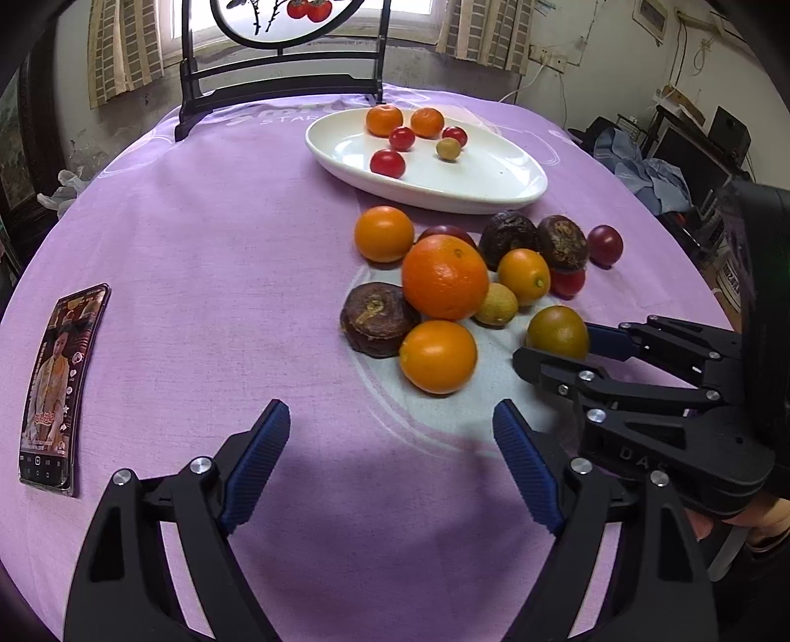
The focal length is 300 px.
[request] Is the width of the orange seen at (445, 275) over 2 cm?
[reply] yes
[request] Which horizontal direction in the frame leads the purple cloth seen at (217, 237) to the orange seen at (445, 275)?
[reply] right
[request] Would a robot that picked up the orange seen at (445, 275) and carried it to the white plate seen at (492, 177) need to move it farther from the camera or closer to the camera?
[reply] farther
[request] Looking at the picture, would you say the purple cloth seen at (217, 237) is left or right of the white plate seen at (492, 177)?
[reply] left
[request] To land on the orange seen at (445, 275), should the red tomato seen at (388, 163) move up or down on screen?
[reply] down
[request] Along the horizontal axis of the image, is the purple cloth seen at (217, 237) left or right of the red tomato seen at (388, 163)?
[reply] left
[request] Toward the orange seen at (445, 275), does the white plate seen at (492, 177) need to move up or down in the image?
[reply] down
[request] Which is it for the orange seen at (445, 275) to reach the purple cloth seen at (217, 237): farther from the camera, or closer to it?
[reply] farther
